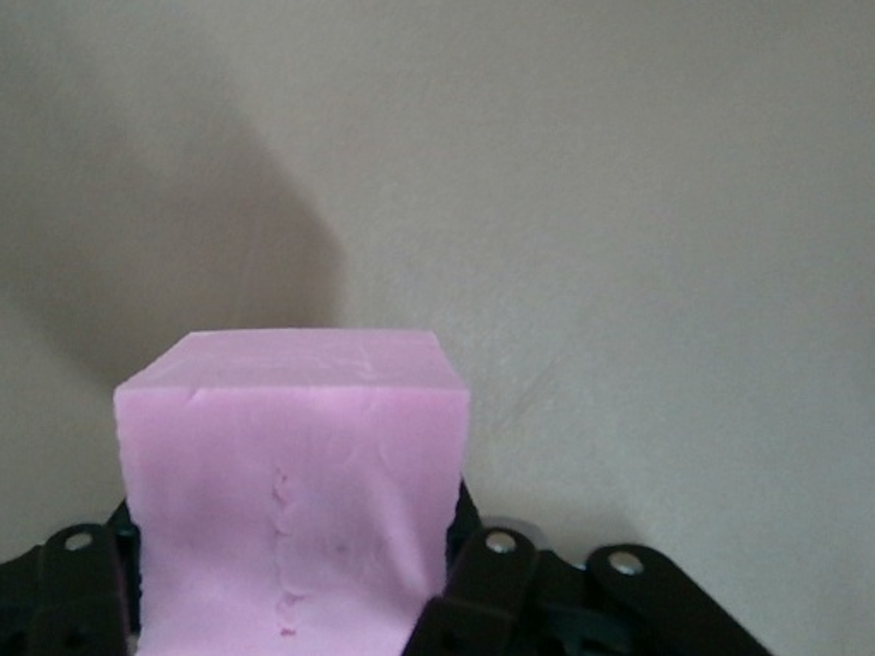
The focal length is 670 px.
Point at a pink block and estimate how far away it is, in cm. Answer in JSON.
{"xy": [295, 458], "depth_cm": 11.9}
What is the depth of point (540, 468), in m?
0.24
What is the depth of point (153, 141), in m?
0.20
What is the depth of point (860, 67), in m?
0.23
